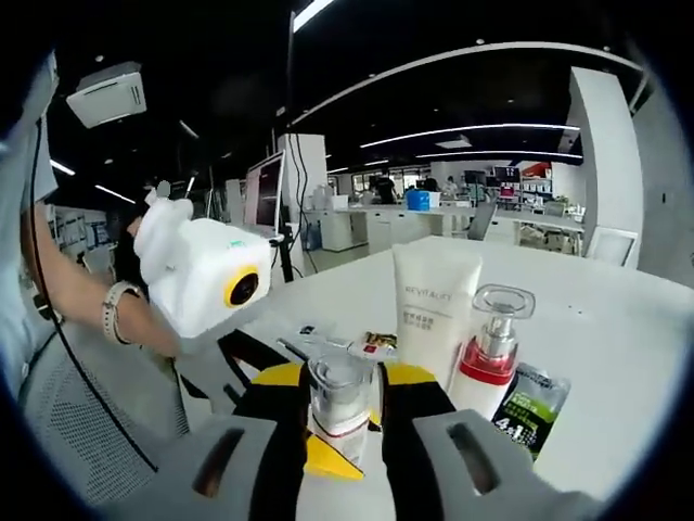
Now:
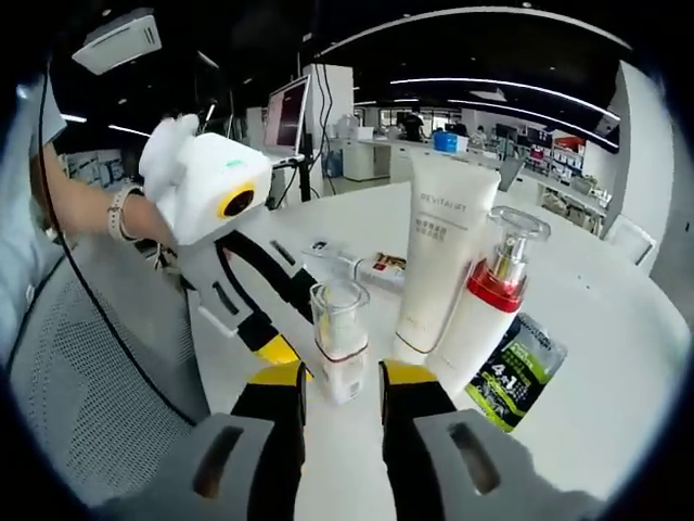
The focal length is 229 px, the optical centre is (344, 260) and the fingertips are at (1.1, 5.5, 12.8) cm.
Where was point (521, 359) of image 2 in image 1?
[524, 407]
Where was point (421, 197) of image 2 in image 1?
[406, 289]
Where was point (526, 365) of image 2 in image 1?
[530, 410]
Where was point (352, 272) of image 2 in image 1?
[346, 354]
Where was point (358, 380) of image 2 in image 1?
[358, 454]
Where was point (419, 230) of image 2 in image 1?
[407, 322]
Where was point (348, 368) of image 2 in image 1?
[349, 443]
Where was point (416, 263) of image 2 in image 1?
[408, 353]
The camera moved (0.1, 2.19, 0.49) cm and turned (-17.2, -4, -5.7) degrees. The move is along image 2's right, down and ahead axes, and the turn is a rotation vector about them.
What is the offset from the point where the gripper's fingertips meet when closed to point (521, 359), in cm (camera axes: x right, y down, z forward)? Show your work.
Match in image 1: (524, 407)
Lens distortion: too large to triangulate
Depth ≈ 18.1 cm
Right of the camera ≈ 19.8 cm
Down from the camera ≈ 11.1 cm
Offset = (right, down, depth) − fingertips = (19.8, 11.1, 18.1) − (1.1, 5.5, 12.8) = (18.7, 5.6, 5.3) cm
If I closed now, would that point be between the fingertips? no
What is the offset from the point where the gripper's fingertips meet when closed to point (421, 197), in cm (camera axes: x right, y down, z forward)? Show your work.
Match in image 1: (406, 289)
Lens distortion: too large to triangulate
Depth ≈ 13.9 cm
Right of the camera ≈ 5.0 cm
Down from the camera ≈ -4.1 cm
Offset = (right, down, depth) − fingertips = (5.0, -4.1, 13.9) − (1.1, 5.5, 12.8) = (3.9, -9.6, 1.1) cm
If I closed now, would that point be between the fingertips? no
